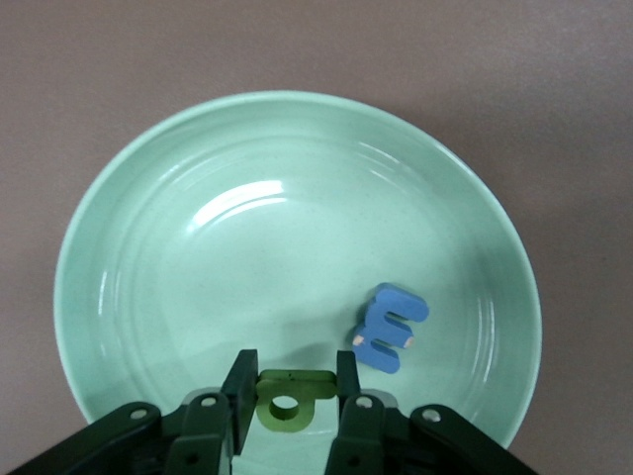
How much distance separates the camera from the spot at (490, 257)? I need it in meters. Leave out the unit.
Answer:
0.150
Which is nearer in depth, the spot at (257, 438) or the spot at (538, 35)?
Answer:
spot at (538, 35)
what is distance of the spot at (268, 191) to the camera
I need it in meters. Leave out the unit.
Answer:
0.165
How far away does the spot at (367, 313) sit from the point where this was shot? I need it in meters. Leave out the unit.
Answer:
0.165
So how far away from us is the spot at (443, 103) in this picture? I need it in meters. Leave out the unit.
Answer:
0.157
